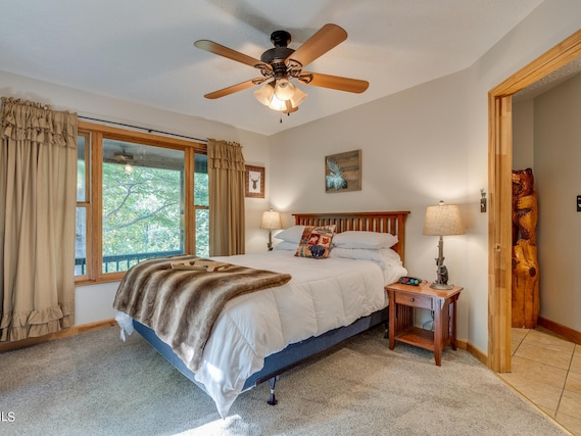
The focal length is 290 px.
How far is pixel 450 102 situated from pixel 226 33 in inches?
86.6

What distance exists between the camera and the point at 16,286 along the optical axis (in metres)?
2.68

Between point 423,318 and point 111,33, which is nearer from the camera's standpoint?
point 111,33

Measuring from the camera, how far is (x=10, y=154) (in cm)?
270

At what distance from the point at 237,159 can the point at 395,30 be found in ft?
9.12

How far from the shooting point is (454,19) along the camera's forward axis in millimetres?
2057

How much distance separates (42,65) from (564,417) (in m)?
4.85

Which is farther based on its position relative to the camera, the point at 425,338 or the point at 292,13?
the point at 425,338

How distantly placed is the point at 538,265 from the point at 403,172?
1.87m

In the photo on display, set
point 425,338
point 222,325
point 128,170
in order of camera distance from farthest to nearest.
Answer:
1. point 128,170
2. point 425,338
3. point 222,325

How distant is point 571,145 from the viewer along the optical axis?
2.93 meters

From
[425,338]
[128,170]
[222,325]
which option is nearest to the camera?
[222,325]

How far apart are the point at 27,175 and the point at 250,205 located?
274 cm

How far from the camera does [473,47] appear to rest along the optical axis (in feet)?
7.87

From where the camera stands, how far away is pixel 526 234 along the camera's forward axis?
3.27 m

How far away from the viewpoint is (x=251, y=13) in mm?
1966

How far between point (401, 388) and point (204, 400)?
139 cm

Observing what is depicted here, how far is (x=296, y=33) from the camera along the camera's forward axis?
2180 millimetres

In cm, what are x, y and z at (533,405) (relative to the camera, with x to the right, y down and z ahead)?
(159, 123, 190)

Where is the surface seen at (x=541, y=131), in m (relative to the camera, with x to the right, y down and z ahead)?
(2.83, -0.98, 3.26)

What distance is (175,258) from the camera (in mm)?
2922

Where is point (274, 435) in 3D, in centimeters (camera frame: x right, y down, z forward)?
(-9, 123, 163)
